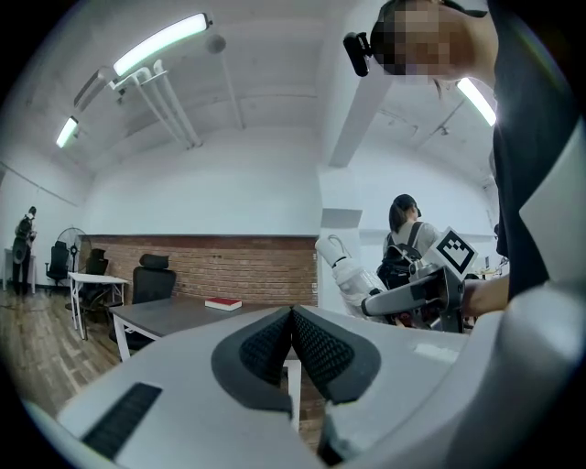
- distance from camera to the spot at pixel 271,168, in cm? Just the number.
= 161.8
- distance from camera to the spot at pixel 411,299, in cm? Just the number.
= 12.7
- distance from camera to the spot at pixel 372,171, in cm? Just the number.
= 163.8
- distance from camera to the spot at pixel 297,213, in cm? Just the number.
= 148.0
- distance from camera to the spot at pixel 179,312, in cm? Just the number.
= 73.1
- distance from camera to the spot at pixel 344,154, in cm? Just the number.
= 126.7
